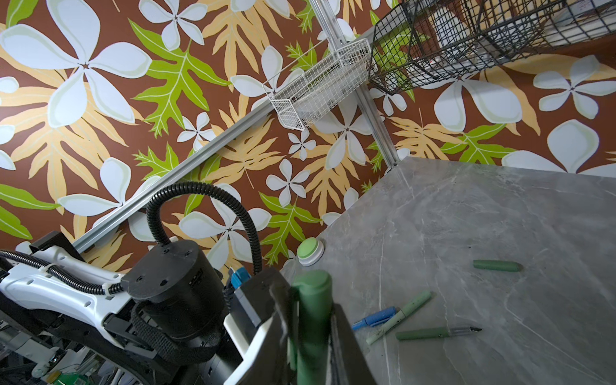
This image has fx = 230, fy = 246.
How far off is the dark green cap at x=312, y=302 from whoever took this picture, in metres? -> Roughly 0.08 metres from the viewpoint.
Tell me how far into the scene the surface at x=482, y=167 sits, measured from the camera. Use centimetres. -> About 56 centimetres.
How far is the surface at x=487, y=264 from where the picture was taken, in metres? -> It's about 0.38 metres away.
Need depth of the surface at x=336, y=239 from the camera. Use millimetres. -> It's about 683 millimetres away.
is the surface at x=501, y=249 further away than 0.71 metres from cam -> no
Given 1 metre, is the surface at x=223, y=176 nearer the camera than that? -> yes
